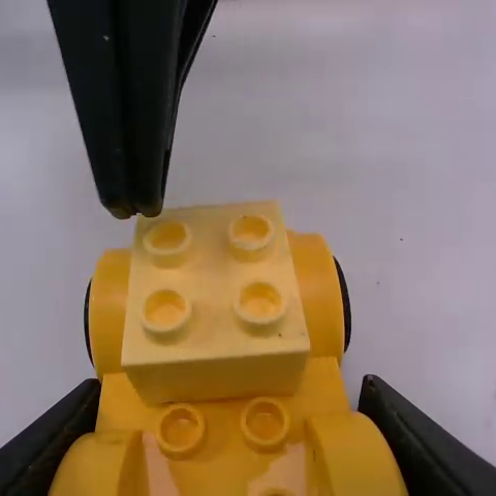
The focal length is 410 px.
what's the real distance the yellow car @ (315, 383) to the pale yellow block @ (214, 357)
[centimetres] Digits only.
2.7

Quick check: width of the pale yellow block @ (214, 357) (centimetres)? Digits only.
3.3

